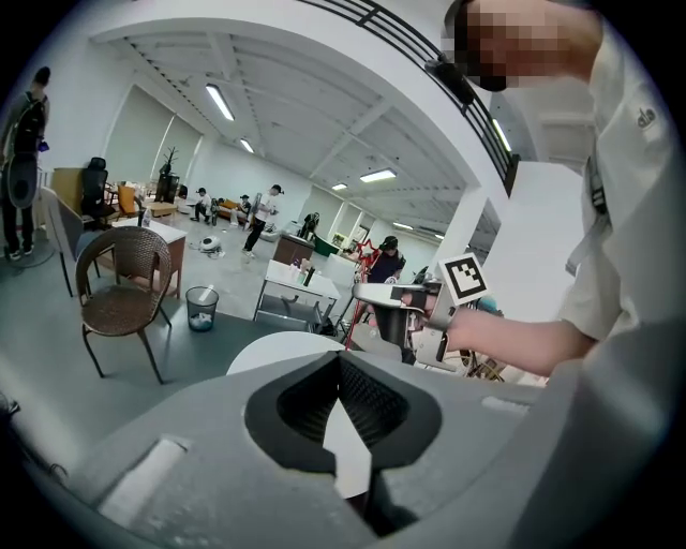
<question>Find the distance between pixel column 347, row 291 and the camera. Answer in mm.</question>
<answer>Close to 4025 mm.</answer>
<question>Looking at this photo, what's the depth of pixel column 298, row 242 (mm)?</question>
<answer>The depth is 3464 mm.</answer>
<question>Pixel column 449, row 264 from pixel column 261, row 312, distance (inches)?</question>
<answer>Somewhere around 68.0 in.</answer>
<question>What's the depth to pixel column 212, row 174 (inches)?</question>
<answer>About 156.1 in.</answer>
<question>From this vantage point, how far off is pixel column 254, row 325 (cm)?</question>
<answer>I'd estimate 136.5 cm.</answer>
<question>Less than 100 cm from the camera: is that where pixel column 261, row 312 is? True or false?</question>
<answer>False.</answer>
